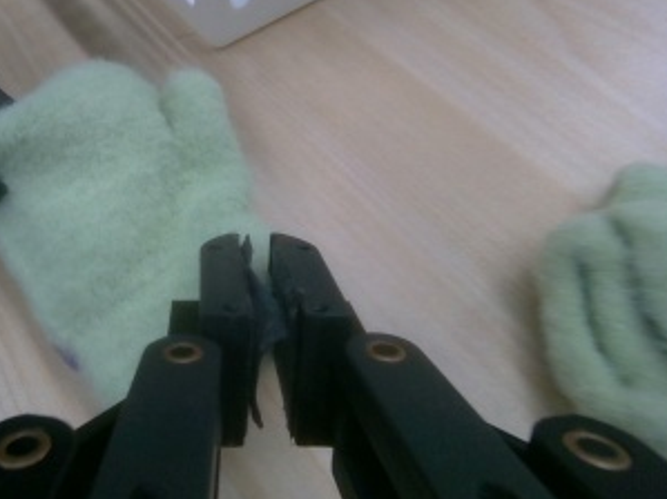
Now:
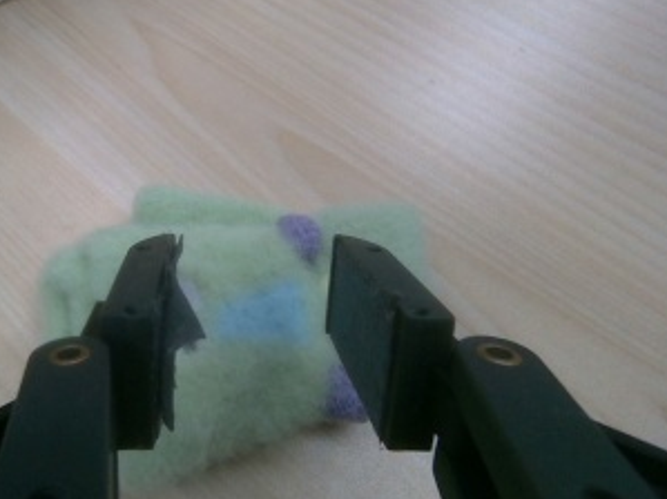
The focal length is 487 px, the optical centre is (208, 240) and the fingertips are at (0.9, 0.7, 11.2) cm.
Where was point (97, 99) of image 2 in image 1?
[508, 70]
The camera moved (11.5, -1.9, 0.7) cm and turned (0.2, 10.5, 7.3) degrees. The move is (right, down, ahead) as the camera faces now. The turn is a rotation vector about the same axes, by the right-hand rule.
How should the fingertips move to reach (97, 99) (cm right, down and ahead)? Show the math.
In image 1: (508, 70)
Lens distortion: small
Without the rotation = (508, 70) rotated by (-0.2, -10.5, -7.3) degrees = (375, 58)
Shift in x = 375 - 97 = 278 px
Pixels from centre = 375 - 208 = 167 px
Depth = (focal length · move right - pixels from centre · move ahead) / shift = (487 · 11.5 - 167 · 0.7) / 278 = (5600.5 - 116.9) / 278 = 5483.6 / 278 = 19.7 cm
Right of the camera = (x - centre x) · depth / focal length = (97 - 208) · 19.7 / 487 = -4.5 cm
Down from the camera = (y - centre y) · depth / focal length = (99 - 240) · 19.7 / 487 = -5.7 cm
Offset = (right, down, depth) - fingertips = (-4.5, -5.7, 19.7) - (0.9, 0.7, 11.2) = (-5.4, -6.4, 8.5) cm
Between the fingers? no
